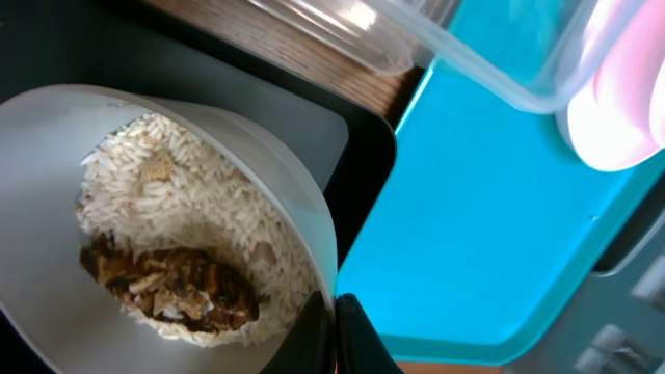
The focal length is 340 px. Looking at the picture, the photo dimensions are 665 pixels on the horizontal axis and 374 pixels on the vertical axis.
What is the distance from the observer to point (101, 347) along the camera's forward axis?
0.12 meters

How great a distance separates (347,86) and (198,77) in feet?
0.26

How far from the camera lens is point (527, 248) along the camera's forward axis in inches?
12.83

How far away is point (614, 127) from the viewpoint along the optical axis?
260mm

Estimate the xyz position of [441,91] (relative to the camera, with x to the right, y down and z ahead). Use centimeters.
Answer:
(7.0, -6.3, 22.0)

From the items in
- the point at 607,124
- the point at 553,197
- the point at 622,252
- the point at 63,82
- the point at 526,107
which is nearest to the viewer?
the point at 526,107

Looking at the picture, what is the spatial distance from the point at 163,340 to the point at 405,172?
0.562ft

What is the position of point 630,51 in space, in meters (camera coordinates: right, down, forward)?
(0.201, -0.093, 0.227)

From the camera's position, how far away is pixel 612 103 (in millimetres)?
245

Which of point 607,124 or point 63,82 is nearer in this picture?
point 63,82

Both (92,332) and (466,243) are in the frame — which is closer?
(92,332)

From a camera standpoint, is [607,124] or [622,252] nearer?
[607,124]

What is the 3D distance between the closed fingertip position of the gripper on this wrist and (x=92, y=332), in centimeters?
9.3

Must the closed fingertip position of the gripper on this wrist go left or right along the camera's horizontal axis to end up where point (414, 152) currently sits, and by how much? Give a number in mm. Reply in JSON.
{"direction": "right", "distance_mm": 56}

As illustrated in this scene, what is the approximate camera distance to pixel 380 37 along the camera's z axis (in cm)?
19.0

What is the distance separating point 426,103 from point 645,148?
0.23m

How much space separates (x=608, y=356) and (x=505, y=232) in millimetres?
178

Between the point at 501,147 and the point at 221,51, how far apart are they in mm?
211

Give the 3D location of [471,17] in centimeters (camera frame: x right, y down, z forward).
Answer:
(8.5, -10.5, 20.6)

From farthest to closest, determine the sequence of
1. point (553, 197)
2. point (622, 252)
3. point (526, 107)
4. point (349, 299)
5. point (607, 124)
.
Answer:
point (622, 252)
point (553, 197)
point (607, 124)
point (526, 107)
point (349, 299)

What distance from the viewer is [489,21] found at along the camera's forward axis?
0.21 metres

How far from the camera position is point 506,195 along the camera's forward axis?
284mm

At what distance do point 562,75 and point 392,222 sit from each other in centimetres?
16.1

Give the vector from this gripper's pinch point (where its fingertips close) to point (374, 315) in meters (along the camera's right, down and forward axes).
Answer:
(0.035, 0.074, 0.188)

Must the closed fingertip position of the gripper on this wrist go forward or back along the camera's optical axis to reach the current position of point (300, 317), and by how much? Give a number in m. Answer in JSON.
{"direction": "back", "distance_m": 0.019}

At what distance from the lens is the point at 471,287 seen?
0.32m

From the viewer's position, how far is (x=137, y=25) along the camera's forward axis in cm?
14.9
